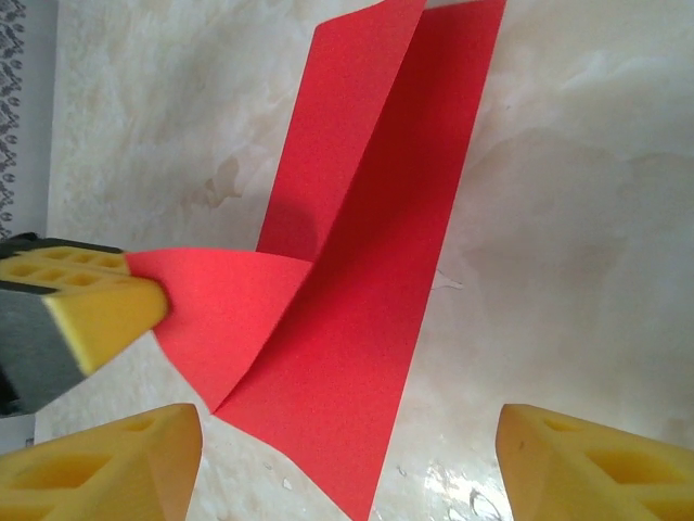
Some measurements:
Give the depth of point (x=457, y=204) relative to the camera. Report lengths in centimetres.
Estimated at 14.3 cm.
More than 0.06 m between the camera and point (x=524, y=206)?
Yep
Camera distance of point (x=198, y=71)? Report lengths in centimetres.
It's 28.8 cm away.
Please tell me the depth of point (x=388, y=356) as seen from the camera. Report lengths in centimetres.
It's roughly 15.9 cm from the lens.
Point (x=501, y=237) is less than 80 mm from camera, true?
Nope
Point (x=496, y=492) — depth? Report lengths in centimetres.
Roughly 12.8 cm.
